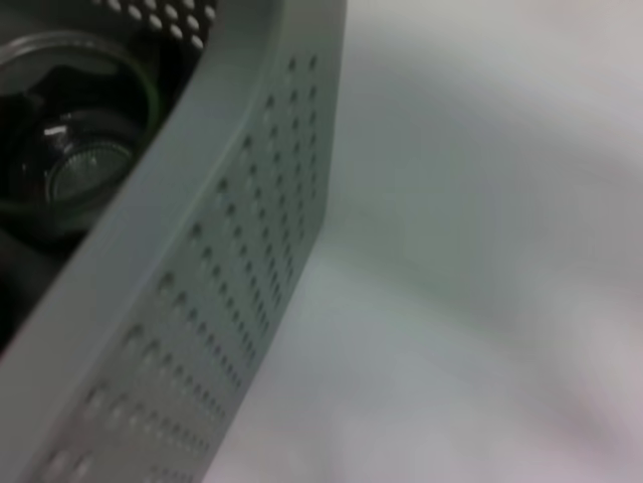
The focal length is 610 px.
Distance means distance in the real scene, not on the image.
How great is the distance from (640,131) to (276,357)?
0.601ft

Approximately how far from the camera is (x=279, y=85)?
12.0cm

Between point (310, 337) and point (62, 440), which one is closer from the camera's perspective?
point (62, 440)

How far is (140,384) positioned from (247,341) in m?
0.071

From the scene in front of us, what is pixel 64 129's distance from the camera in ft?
0.817

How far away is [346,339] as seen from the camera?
23.0cm

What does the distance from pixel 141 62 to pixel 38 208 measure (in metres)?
0.075

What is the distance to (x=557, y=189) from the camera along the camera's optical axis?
0.255 meters

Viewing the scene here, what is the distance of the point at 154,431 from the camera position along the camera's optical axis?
13.2 cm

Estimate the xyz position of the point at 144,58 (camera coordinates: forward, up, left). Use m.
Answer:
(0.249, 0.075, 0.069)

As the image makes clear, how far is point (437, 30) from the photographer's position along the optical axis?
288mm

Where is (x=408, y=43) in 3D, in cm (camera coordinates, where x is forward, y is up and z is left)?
(28.5, 9.3, -4.3)

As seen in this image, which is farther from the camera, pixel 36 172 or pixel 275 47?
pixel 36 172

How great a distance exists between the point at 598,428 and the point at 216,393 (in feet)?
0.452

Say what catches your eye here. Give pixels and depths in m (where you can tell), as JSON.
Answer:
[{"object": "grey-green storage bin", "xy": [232, 303], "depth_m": 0.150}, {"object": "round clear glass teacup", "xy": [80, 161]}]

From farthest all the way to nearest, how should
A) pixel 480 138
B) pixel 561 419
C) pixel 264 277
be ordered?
pixel 480 138 > pixel 561 419 > pixel 264 277

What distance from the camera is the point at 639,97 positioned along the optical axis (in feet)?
0.896

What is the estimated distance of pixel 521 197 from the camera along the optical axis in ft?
0.832
